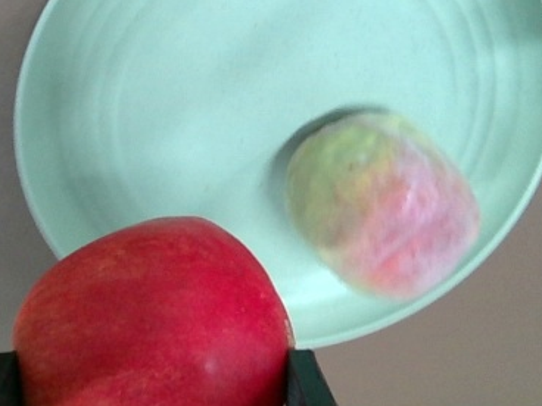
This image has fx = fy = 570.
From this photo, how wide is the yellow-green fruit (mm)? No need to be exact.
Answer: 81 mm
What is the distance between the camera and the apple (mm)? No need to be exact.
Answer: 132 mm
